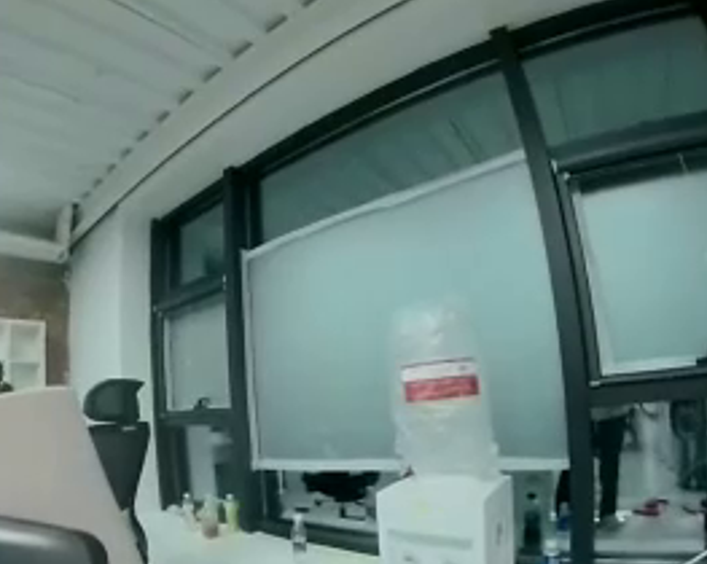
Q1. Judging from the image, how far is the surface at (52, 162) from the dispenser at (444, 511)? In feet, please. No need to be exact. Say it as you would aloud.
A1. ten feet

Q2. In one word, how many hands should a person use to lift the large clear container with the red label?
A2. Two

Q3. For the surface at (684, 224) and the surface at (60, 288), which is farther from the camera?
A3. the surface at (60, 288)

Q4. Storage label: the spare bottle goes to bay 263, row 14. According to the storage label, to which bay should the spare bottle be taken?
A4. The spare bottle should be taken to bay 263.

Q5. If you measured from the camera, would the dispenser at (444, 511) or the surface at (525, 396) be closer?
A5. the dispenser at (444, 511)

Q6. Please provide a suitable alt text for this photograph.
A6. A white water dispenser stands in front of dark-framed office windows with pale blinds.

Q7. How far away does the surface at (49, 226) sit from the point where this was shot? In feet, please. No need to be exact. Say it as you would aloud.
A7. ten feet

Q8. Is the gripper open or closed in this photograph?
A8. This cannot be determined, as no gripper jaws are clearly visible.

